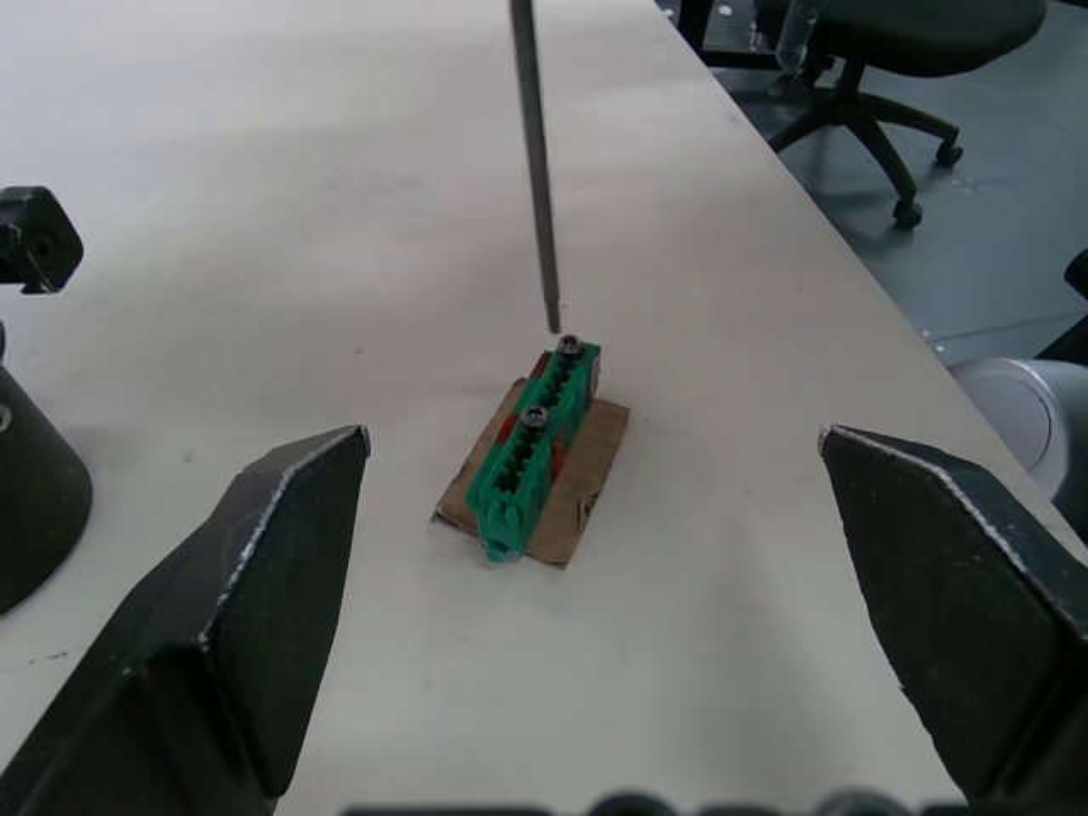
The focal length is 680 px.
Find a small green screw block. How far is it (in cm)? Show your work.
Pixel: (522, 463)
Edge pixels: (499, 432), (562, 460)
Size in pixels = √((562 − 499)² + (460 − 432)²) = 69 px
Real size ≈ 1.4 cm
Depth = focal length × real size ÷ size in pixels = 680 × 1.4 ÷ 69 = 13.8 cm
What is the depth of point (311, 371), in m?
0.159
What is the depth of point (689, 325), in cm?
16.9
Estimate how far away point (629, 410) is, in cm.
14.9
